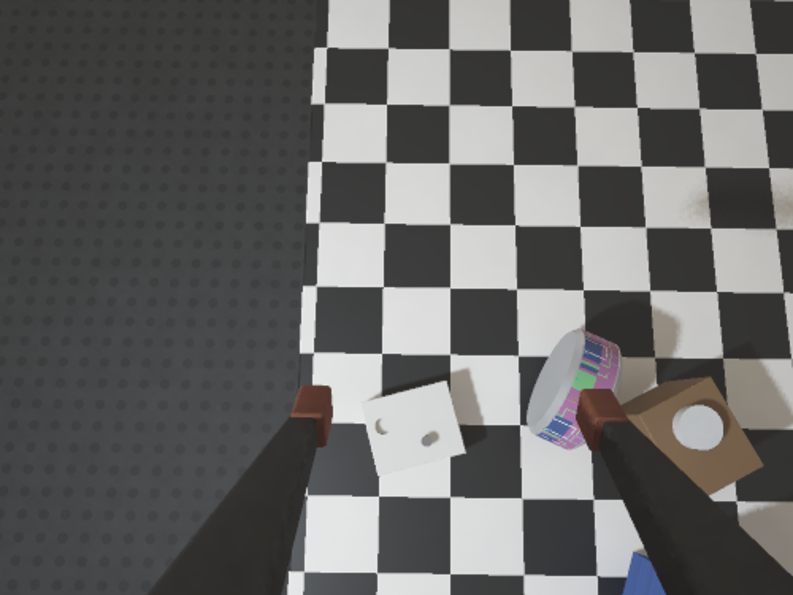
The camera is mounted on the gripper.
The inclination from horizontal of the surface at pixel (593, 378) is 7°.
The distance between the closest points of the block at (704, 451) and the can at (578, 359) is 1 inch.
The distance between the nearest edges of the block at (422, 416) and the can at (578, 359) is 2 inches.
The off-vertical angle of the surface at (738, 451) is 90°.
